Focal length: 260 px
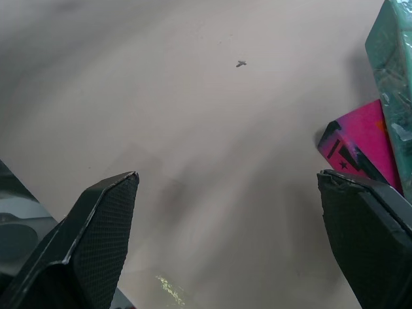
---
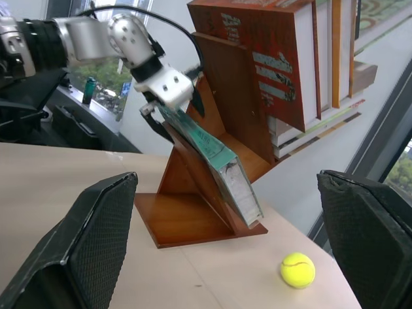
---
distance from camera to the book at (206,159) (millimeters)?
From the look of it, the book at (206,159) is 355 millimetres from the camera.

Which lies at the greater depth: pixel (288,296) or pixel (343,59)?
From the camera's viewpoint, the farther of pixel (288,296) and pixel (343,59) is pixel (288,296).

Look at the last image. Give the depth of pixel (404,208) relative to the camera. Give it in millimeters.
The image puts pixel (404,208) at a depth of 68 millimetres.

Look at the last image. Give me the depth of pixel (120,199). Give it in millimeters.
The camera depth at pixel (120,199) is 86 millimetres.

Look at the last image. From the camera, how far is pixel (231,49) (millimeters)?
The estimated depth of pixel (231,49) from the camera is 405 millimetres.

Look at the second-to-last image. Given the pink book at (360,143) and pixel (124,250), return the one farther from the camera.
Seen from the camera, of the pink book at (360,143) and pixel (124,250) the further one is the pink book at (360,143).

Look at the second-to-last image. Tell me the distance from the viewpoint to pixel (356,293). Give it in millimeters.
Relative to the camera, pixel (356,293) sits at a depth of 73 millimetres.

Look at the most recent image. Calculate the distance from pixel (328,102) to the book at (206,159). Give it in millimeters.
The distance separating pixel (328,102) and the book at (206,159) is roughly 192 millimetres.

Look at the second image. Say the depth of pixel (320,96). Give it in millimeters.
The depth of pixel (320,96) is 345 millimetres.

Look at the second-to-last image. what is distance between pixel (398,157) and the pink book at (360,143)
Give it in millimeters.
From pixel (398,157) to the pink book at (360,143) it is 17 millimetres.

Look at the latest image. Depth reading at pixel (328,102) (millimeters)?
The distance between the lens and pixel (328,102) is 367 millimetres.

